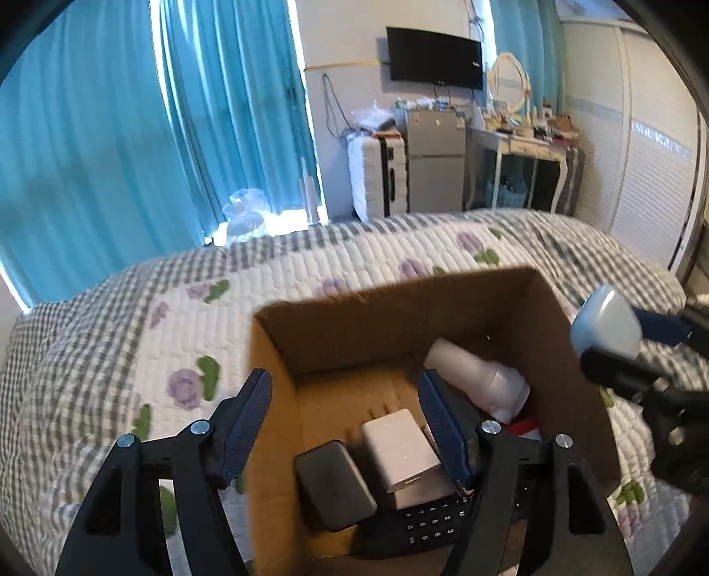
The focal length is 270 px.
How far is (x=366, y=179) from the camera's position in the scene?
1425mm

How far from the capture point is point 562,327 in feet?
0.49

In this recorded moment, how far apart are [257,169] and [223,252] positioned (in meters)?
1.64

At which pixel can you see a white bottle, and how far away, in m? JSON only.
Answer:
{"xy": [478, 377], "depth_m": 0.196}

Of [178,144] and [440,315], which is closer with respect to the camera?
[440,315]

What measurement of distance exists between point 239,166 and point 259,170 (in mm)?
149

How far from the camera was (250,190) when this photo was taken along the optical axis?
1.69m

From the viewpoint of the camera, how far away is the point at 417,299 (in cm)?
18.2

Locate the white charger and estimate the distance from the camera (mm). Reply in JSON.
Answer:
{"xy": [401, 446], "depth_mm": 161}

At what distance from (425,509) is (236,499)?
14.6 cm

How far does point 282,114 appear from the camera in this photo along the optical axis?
4.896ft

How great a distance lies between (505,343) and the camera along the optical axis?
226 millimetres

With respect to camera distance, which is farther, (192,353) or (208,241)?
(208,241)

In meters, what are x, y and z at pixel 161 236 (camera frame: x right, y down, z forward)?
(-0.984, -0.360, 1.202)

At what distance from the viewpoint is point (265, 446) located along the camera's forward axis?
0.13 meters

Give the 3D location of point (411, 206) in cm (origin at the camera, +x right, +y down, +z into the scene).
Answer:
(42.4, -60.5, 159.4)

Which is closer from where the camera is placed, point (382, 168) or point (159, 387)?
point (159, 387)

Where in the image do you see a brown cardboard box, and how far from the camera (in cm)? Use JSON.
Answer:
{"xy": [354, 318], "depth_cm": 18.5}

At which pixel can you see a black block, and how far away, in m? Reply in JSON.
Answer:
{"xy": [335, 482], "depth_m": 0.157}

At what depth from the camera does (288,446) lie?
16.9 cm

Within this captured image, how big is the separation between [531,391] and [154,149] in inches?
71.30
